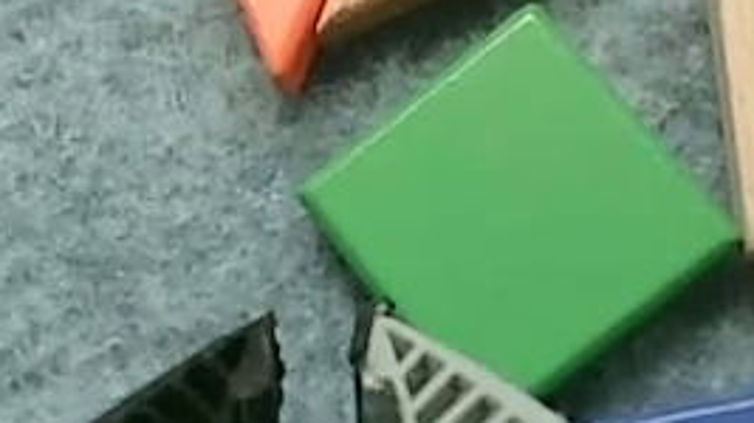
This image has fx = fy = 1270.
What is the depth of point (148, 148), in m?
0.159
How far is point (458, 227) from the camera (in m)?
0.140
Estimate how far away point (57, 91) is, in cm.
16.3
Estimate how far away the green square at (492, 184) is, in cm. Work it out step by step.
True span: about 3.4 cm
Edge pixels: (422, 96), (614, 336)
Span in the image = sqrt((614 - 422)^2 + (336 - 96)^2) = 307 px
Depth = focal length * true span / span in the image = 1270 * 3.4 / 307 = 14.1 cm
